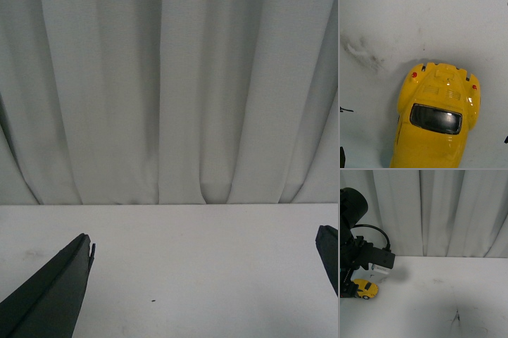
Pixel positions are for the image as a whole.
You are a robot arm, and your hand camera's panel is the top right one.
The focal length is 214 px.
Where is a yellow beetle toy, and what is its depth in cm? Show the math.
Pixel: (435, 132)
Edge pixels: (398, 121), (466, 143)
Span in the image = √((466 - 398)² + (143 - 121)²) = 71 px
Physical span ≈ 3.8 cm
Distance = focal length · physical span / span in the image = 214 · 3.8 / 71 = 11.5 cm
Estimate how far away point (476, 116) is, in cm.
11.3
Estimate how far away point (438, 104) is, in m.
0.11
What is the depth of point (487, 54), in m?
0.12
